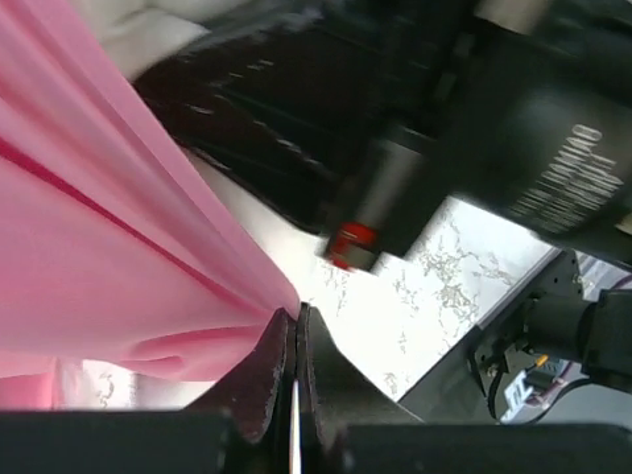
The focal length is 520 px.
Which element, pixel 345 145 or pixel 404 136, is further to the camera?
pixel 345 145

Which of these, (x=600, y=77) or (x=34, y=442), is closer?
(x=34, y=442)

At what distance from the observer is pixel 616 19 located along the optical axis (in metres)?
0.11

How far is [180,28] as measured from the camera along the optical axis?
15.5 centimetres

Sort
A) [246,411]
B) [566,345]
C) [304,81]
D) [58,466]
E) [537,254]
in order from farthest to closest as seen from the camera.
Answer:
[537,254] > [566,345] > [304,81] > [246,411] > [58,466]

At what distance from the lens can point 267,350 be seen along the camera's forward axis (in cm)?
10.3

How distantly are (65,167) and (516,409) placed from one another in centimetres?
53.5

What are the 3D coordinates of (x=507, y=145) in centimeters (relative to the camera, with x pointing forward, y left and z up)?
(11.9, -4.3, 2.1)

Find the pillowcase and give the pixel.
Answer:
(17, 219)

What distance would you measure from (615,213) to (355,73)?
7.0 cm

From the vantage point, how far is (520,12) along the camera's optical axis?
0.09m

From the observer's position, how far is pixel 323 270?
378 millimetres

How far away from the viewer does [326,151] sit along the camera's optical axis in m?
0.14

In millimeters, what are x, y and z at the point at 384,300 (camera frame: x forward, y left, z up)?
(420, -55, -52)

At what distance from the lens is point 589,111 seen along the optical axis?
113 millimetres

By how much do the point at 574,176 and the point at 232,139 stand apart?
92 mm

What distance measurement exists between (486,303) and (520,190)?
405mm

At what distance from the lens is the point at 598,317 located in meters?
0.47
